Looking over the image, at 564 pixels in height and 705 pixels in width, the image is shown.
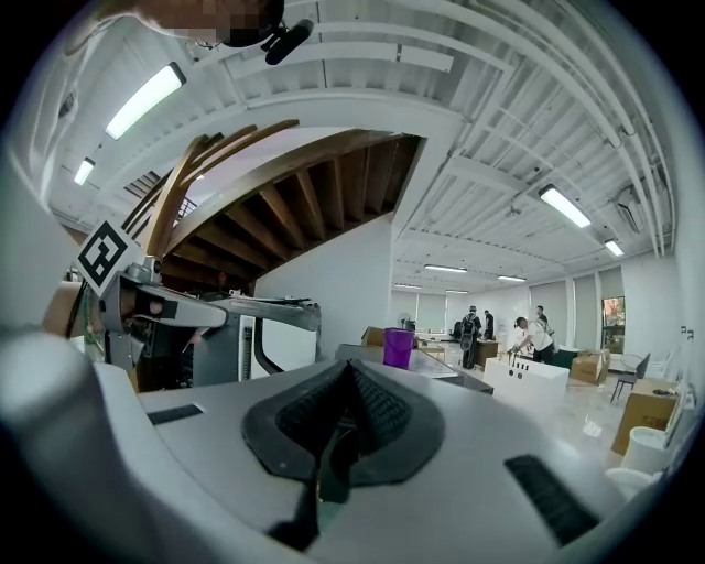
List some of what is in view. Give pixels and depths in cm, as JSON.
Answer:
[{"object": "cup", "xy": [398, 346], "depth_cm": 78.5}]

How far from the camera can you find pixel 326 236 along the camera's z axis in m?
2.125

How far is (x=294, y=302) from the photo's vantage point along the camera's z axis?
3.199 feet

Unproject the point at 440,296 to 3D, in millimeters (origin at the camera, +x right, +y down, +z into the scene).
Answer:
(3046, 647, 5584)

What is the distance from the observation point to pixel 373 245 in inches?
87.48

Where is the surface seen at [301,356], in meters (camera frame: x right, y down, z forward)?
(-0.278, 0.397, 0.783)

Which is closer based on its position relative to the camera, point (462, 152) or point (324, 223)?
point (462, 152)

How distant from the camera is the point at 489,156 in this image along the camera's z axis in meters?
1.160

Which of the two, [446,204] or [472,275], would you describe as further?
[472,275]

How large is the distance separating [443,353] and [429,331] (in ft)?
3.084

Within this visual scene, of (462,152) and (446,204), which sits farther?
(446,204)

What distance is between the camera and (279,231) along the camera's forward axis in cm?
159.7

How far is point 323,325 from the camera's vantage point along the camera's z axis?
6.645 feet

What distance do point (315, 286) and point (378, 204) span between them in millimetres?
1317

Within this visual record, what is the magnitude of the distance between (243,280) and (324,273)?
3.618 feet

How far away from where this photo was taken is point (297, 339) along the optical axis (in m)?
0.786

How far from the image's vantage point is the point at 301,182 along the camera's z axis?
1.074 m

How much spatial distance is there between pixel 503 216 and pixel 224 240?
356.0cm
